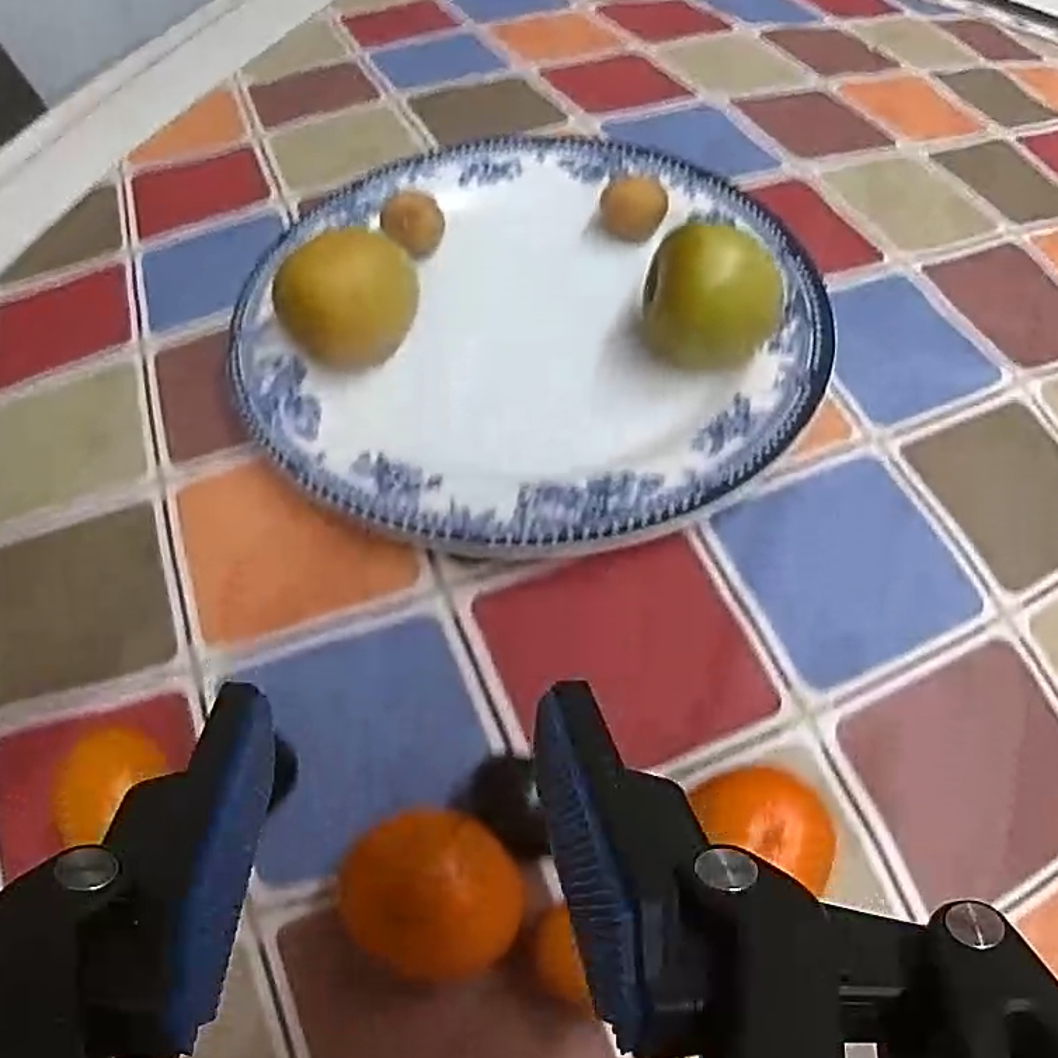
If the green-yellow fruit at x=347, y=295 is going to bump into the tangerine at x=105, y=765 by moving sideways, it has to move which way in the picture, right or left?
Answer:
left
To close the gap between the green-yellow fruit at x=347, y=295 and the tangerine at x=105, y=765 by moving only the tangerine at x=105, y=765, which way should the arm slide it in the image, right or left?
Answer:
right
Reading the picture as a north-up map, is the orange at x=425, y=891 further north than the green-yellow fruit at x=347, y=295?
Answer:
no
